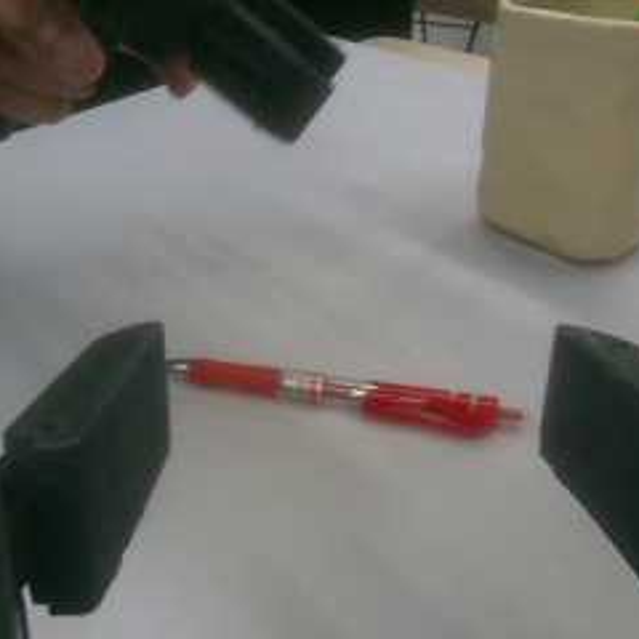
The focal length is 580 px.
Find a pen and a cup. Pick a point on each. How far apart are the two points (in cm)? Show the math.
Pen: at (459, 414), depth ≈ 21.2 cm
Cup: at (608, 83), depth ≈ 22.7 cm
Offset across the image ≈ 14.2 cm
Depth offset = 22.7 - 21.2 = 1.5 cm
Straight-line distance = √(offset across the image² + depth offset²) = √(14.2² + 1.5²) = 14.3 cm
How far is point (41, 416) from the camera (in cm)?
7.2
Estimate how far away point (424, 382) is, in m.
0.238
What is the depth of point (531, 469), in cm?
20.2
